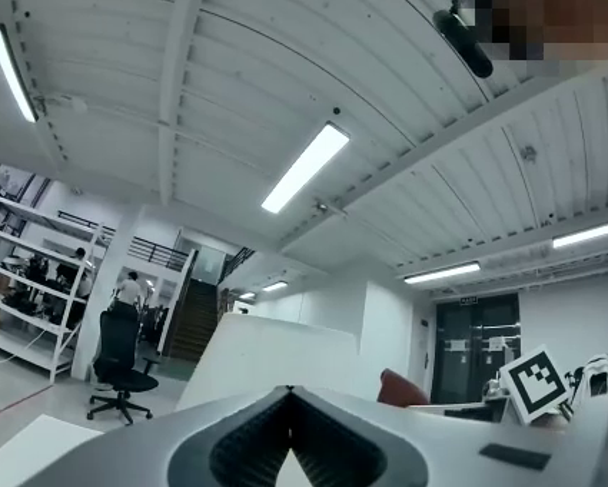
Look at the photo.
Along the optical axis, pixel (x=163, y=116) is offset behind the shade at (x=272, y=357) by 1.49m.
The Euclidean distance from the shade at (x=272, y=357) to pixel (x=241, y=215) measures 3.31m.
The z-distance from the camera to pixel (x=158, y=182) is 2.78m.
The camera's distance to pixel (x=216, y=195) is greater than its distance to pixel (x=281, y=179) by 1.02m.
